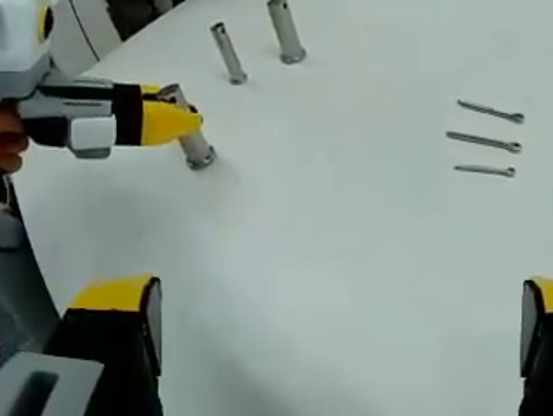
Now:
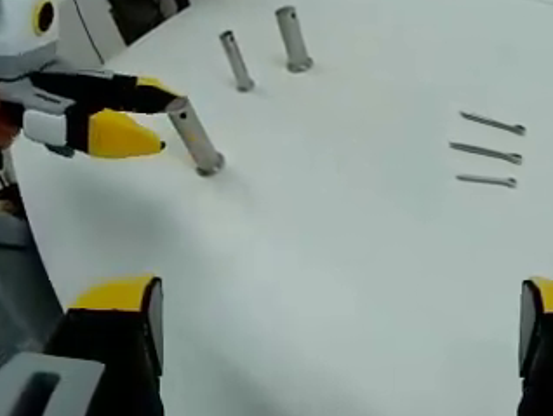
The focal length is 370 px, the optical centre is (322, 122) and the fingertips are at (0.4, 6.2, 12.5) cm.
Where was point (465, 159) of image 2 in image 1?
[463, 148]
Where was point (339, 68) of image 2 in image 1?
[334, 59]
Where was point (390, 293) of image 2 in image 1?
[385, 287]
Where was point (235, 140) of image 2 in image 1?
[228, 132]
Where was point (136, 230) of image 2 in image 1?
[129, 227]
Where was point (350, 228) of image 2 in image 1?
[344, 221]
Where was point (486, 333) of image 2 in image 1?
[485, 327]
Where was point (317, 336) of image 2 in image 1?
[312, 331]
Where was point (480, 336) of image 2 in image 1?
[479, 330]
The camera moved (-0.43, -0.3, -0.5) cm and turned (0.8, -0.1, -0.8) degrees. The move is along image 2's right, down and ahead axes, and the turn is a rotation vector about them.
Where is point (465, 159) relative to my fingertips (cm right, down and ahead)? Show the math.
In image 1: (463, 148)
Lens distortion: small
With the camera's turn undone = (463, 148) rotated by (-0.8, 0.1, 0.8) degrees = (463, 155)
Disparity in y = 155 - 159 = -4 px, too small to triangulate
Estimated depth ≈ 24.1 cm
Right of the camera ≈ 9.8 cm
Down from the camera ≈ 2.5 cm
From the fingertips = (right, down, depth) - fingertips = (9.8, 2.5, 24.1) - (0.4, 6.2, 12.5) = (9.4, -3.7, 11.6) cm
If I closed now, would that point be between the fingertips? no
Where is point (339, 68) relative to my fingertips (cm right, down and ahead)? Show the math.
In image 1: (334, 59)
Lens distortion: small
With the camera's turn undone = (334, 59) rotated by (-0.8, 0.1, 0.8) degrees = (335, 64)
Disparity in x = 335 - 339 = -4 px, too small to triangulate
Estimated depth ≈ 36.0 cm
Right of the camera = (x - centre x) * depth / focal length = (339 - 322) * 36.0 / 370 = 1.7 cm
Down from the camera = (y - centre y) * depth / focal length = (68 - 122) * 36.0 / 370 = -5.3 cm
From the fingertips = (right, down, depth) - fingertips = (1.7, -5.3, 36.0) - (0.4, 6.2, 12.5) = (1.3, -11.5, 23.5) cm
If I closed now, would that point be between the fingertips? no
